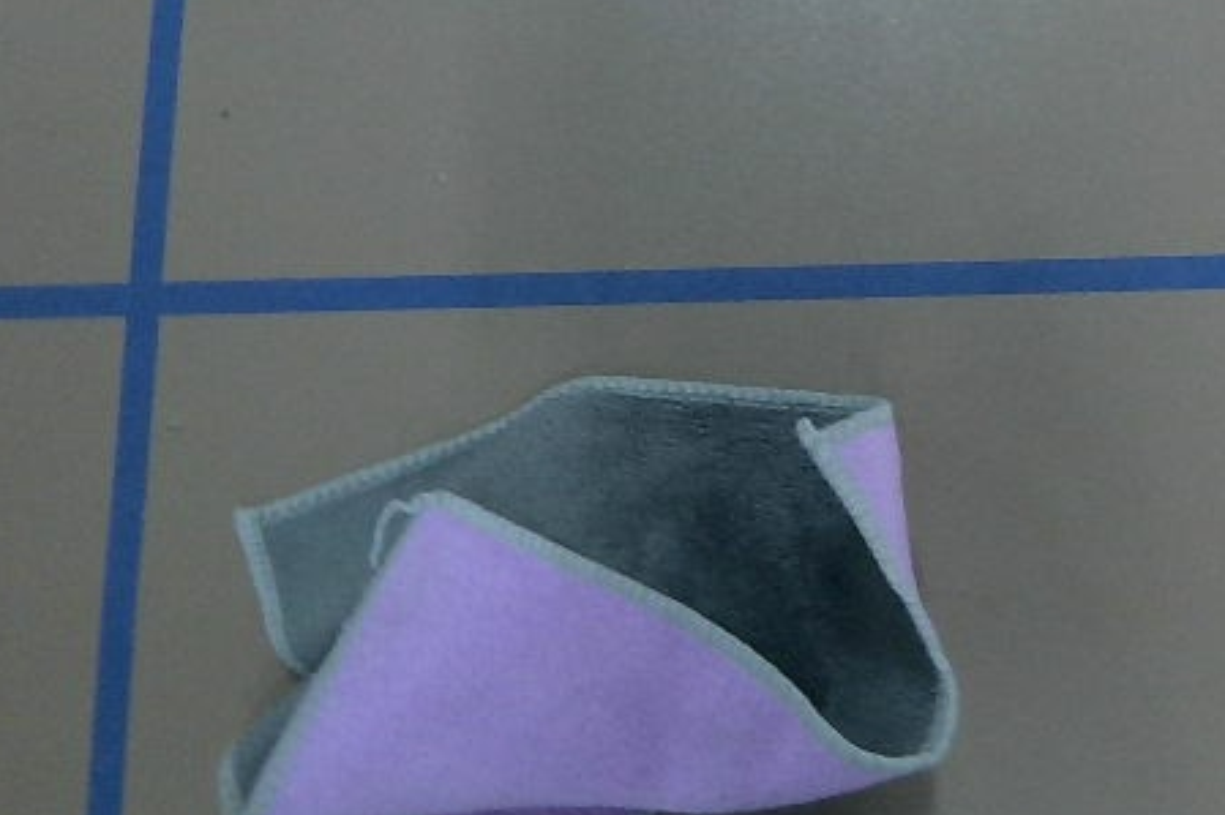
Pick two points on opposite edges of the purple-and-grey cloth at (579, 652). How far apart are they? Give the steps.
Actual span: about 18.8 cm
Opposite edges: (223, 794), (905, 523)
Span in the image = sqrt((905 - 223)^2 + (794 - 523)^2) = 734 px
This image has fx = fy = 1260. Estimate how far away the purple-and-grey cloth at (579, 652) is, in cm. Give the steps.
Distance = focal length * actual span / span in the image = 1260 * 18.8 / 734 = 32.3 cm
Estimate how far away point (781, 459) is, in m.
0.36
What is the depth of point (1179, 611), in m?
0.35
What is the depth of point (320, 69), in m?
0.39
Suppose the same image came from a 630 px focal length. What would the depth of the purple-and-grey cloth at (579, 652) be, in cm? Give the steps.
Distance = focal length * actual span / span in the image = 630 * 18.8 / 734 = 16.1 cm
